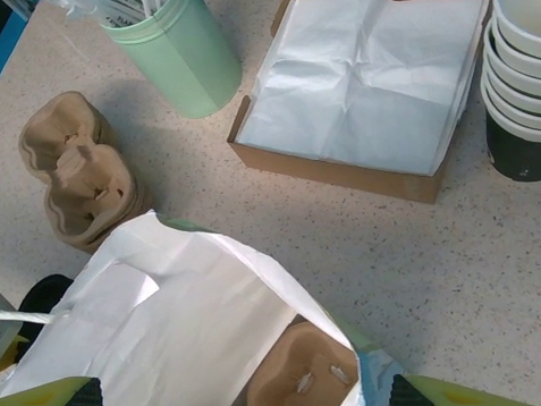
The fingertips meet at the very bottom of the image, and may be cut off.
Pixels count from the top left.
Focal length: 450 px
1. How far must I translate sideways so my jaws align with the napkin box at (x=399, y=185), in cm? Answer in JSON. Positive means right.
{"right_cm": 14.3}
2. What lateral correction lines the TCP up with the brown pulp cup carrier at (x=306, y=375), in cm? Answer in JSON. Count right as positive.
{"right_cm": 5.9}
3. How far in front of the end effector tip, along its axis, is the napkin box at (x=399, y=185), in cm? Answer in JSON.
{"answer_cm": 31.2}
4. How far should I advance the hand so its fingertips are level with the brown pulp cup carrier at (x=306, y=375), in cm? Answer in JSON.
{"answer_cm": 23.5}
